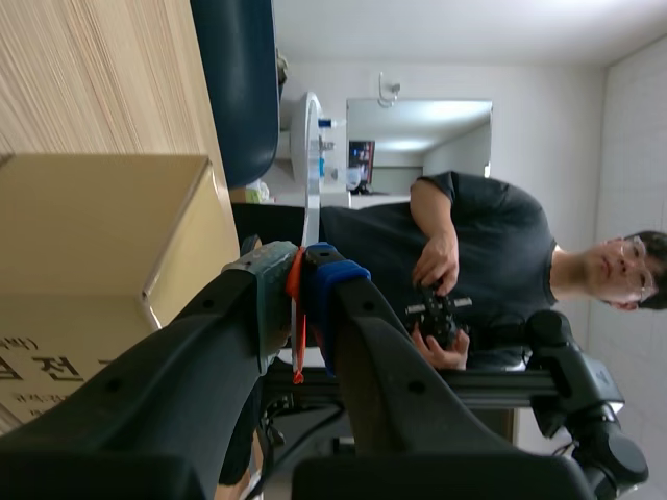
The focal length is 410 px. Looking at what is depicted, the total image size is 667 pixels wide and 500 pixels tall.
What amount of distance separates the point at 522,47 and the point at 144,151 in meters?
2.41

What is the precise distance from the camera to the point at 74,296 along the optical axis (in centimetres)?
14.2

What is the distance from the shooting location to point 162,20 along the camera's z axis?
373mm

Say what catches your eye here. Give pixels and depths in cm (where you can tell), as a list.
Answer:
- person [459, 271]
- paddle [310, 168]
- box [99, 240]: 16.3 cm

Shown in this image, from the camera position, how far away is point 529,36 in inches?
82.10

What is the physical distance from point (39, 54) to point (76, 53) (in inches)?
1.33

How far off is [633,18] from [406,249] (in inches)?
71.91

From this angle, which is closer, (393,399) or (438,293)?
(393,399)

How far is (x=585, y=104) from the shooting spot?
95.25 inches

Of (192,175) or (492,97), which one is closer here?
(192,175)

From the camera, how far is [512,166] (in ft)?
8.16

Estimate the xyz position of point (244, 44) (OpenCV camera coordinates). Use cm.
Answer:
(-12.4, -26.5, 52.5)

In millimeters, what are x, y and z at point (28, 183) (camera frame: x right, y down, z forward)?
(-147, -30, 190)

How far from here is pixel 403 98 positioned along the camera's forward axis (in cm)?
249.0

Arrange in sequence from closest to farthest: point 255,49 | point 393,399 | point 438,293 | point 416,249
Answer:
point 393,399
point 255,49
point 438,293
point 416,249

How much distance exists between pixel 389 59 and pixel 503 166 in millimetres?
952

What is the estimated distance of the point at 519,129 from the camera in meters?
2.46

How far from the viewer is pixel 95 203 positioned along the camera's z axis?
0.590ft
